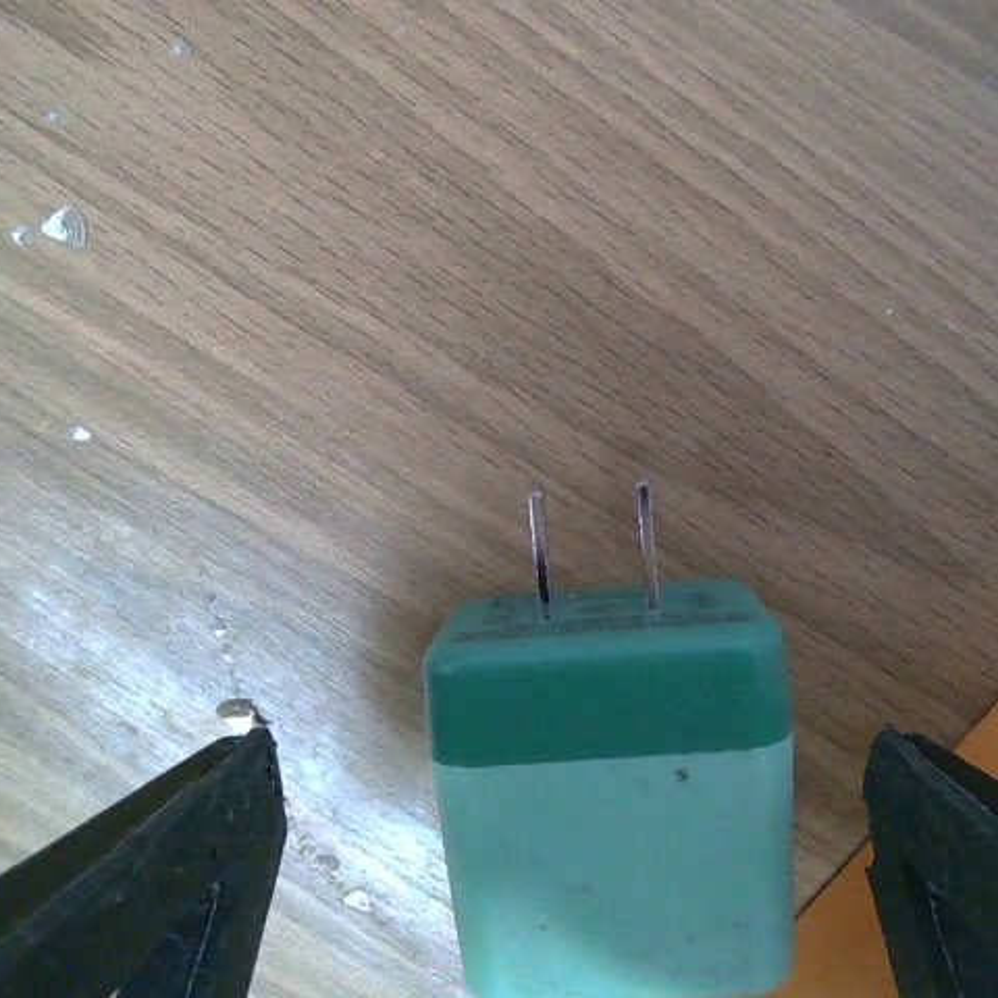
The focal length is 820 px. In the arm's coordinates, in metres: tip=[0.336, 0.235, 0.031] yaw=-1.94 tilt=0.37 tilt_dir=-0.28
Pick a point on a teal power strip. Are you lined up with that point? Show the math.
Teal power strip: pixel (614, 722)
Spot straight below the gripper: (572, 781)
Error right in the picture ≈ 0.006 m
Error up in the picture ≈ 0.011 m
Picture right, in the arm's axes = (cos(yaw), sin(yaw)) = (cos(-1.94), sin(-1.94)) = (-0.361, -0.933)
Picture up, in the arm's axes = (-sin(yaw), cos(yaw)) = (0.933, -0.361)
Move = error right × picture right + error up × picture up = 0.006 × (-0.361, -0.933) + 0.011 × (0.933, -0.361) = (0.008, -0.010) m
Goal = tip + move = (0.336, 0.235) + (0.008, -0.010) = (0.344, 0.225) m
Distance to move = √(0.008² + (-0.010)²) = 0.013 m
Lined up (within 0.02 m)? 0.013 < 0.02, so yes
